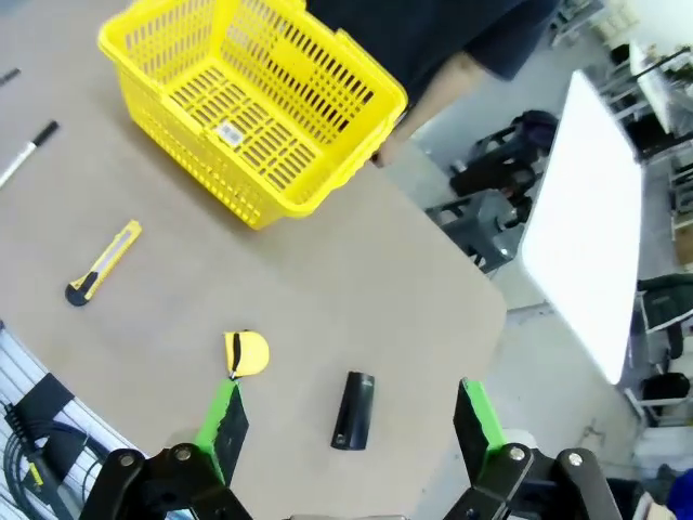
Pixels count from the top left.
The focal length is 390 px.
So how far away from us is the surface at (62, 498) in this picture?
The surface at (62, 498) sits about 16.7 inches away.
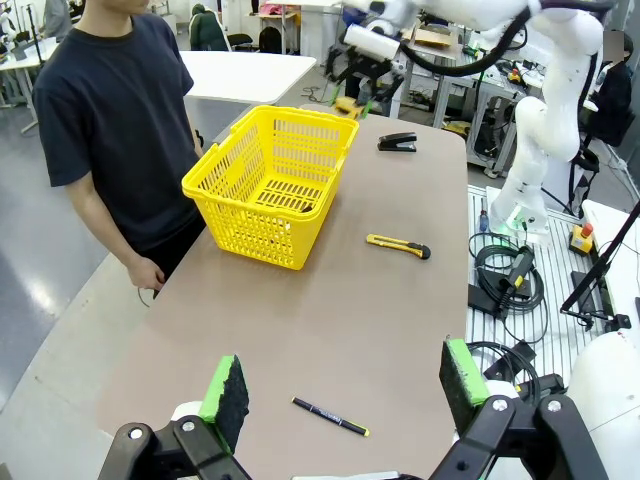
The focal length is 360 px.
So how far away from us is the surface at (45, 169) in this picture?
The surface at (45, 169) sits about 99.4 inches away.
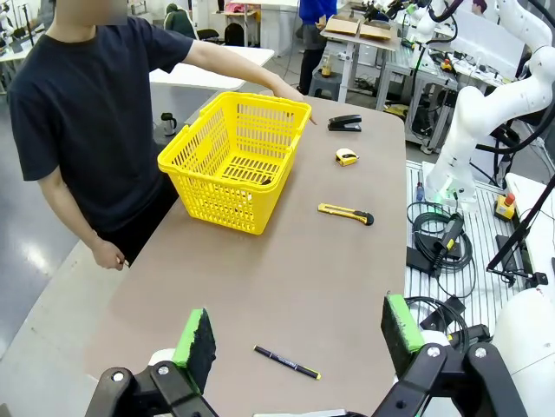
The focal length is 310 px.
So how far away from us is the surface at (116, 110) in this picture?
The surface at (116, 110) sits about 25.2 inches away.
